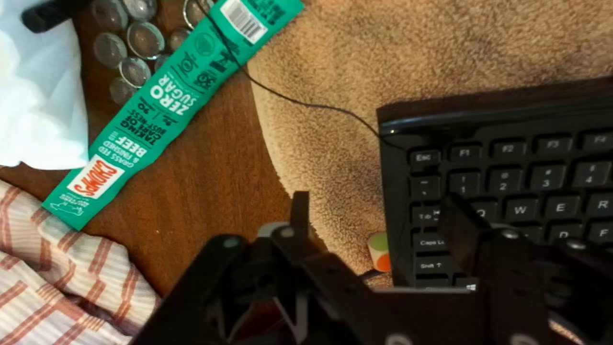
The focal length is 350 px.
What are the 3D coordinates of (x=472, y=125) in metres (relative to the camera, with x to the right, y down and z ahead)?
(0.076, -0.023, 0.163)

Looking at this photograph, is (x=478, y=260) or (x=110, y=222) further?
(x=110, y=222)

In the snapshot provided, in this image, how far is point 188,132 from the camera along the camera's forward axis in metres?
0.23

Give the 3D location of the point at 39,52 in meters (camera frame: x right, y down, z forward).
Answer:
(-0.129, -0.058, 0.168)

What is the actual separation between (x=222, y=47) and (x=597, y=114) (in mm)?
174

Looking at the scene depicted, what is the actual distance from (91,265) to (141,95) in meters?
0.17

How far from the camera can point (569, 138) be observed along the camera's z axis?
0.512ft

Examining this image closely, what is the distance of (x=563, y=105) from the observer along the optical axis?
6.10 inches

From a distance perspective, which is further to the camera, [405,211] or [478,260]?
[405,211]

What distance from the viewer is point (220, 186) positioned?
245 mm

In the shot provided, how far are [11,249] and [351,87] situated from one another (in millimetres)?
314

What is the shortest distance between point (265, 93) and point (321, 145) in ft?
0.14

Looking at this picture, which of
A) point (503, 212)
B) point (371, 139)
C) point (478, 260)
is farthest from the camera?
point (371, 139)

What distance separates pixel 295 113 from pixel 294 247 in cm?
10.1

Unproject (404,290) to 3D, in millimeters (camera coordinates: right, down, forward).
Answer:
(27, 32, 98)

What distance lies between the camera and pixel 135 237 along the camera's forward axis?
0.925 feet

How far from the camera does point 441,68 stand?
0.18 m

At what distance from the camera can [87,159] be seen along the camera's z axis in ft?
0.71

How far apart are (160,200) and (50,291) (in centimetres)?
13.3

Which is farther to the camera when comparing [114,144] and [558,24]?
[114,144]

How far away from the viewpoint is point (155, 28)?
7.74 inches

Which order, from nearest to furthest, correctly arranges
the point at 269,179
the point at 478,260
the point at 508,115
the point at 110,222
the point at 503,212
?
the point at 478,260 < the point at 508,115 < the point at 503,212 < the point at 269,179 < the point at 110,222

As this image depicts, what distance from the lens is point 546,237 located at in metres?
0.18
